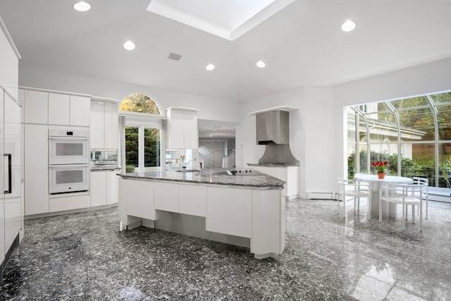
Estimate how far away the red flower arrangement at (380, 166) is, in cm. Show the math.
Edge pixels: (371, 165), (387, 165)
Real size: about 29.8 cm
Size in pixels = 387 - 371 = 16 px
Focal length: about 220 px
Distance = focal length * real size / size in pixels = 220 * 29.8 / 16 = 409.8 cm
